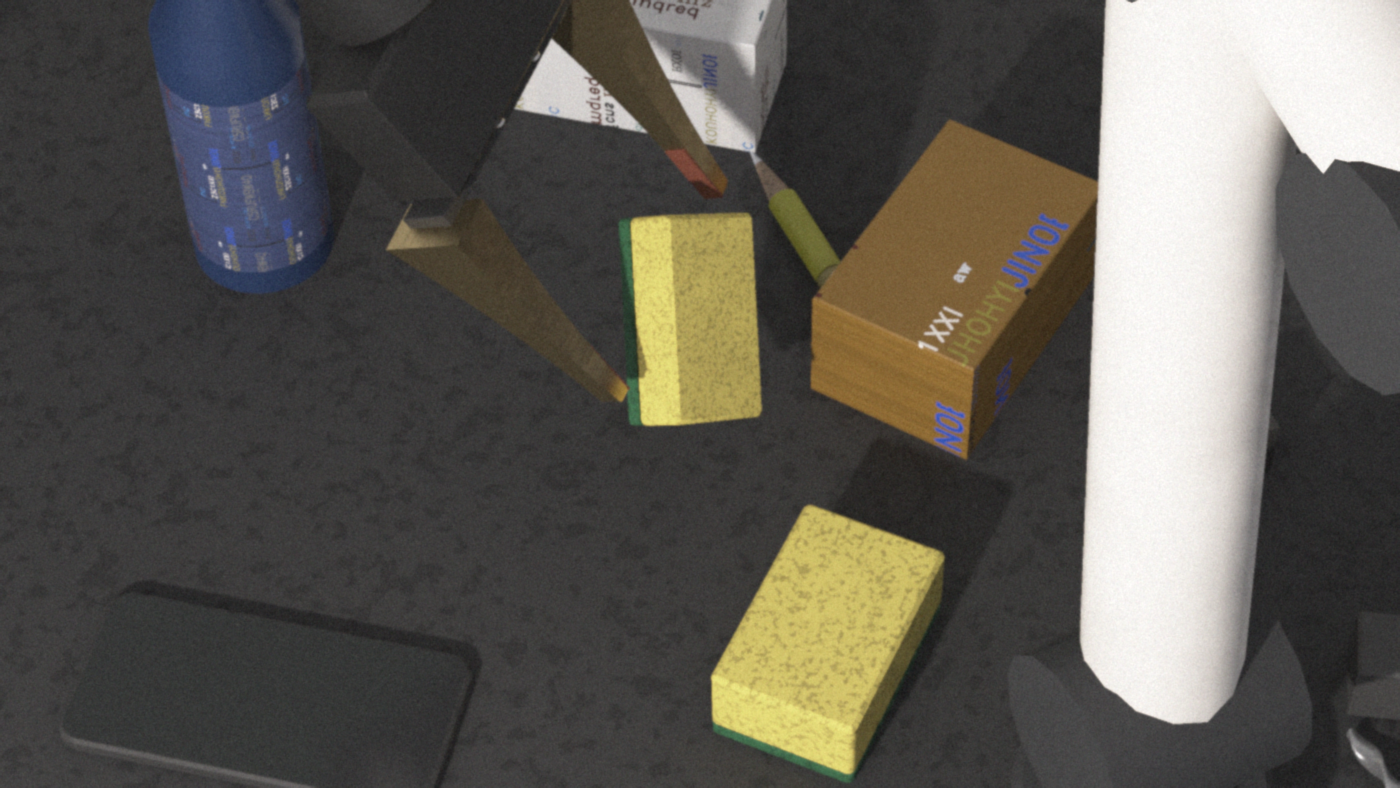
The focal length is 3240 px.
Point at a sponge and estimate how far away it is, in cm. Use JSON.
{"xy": [827, 643], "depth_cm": 131.2}
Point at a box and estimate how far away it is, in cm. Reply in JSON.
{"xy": [955, 288], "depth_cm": 139.8}
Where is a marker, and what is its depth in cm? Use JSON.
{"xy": [797, 224], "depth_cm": 148.8}
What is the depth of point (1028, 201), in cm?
142.8
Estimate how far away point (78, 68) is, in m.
1.577
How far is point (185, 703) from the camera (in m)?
1.337
